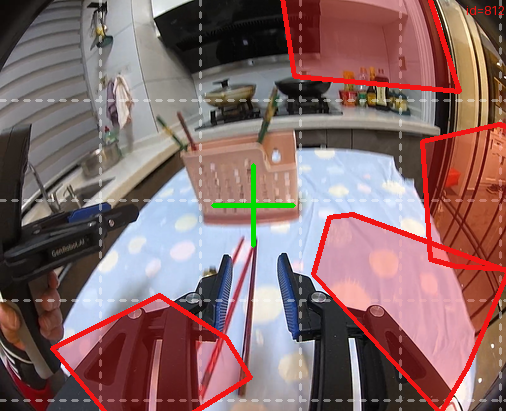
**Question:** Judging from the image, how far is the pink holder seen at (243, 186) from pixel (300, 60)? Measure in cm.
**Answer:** Best guess: 122.4 cm.

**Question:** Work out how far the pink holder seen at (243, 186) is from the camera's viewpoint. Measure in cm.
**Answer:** Roughly 31.2 cm from the viewpoint.

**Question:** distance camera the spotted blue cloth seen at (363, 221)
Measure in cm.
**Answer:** The camera is 30.9 cm from the spotted blue cloth seen at (363, 221).

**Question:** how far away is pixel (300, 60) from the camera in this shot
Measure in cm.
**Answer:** 98.3 cm, roughly.

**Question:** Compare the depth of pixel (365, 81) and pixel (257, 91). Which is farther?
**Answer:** Pixel (257, 91), I'd say.

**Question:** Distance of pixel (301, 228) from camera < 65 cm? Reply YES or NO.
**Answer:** YES

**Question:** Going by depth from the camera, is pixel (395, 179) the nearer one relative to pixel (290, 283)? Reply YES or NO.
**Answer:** NO

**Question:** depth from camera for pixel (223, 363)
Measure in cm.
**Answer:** I'd say 16.9 cm.

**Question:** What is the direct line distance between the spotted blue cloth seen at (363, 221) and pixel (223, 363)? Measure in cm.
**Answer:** Roughly 30.7 cm.

